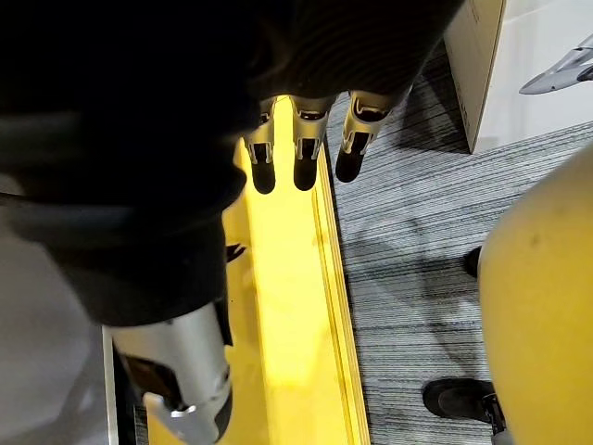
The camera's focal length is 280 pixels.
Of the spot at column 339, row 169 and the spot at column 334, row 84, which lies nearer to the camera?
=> the spot at column 334, row 84
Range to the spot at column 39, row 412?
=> 63.8 cm
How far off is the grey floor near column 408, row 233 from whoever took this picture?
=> 55.0 cm
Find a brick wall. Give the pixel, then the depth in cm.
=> I can't find the brick wall in this picture.
